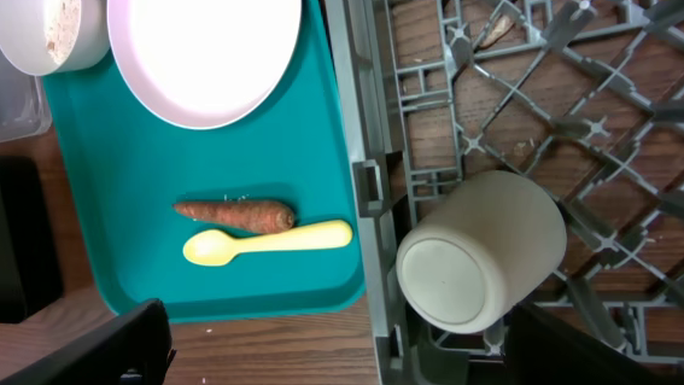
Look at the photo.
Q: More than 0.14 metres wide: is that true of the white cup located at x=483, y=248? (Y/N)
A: N.
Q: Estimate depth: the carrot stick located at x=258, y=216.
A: The camera sees the carrot stick located at x=258, y=216 at a depth of 31.2 centimetres.
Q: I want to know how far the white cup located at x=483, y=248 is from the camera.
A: Along the camera's viewing axis, the white cup located at x=483, y=248 is 17.2 centimetres out.
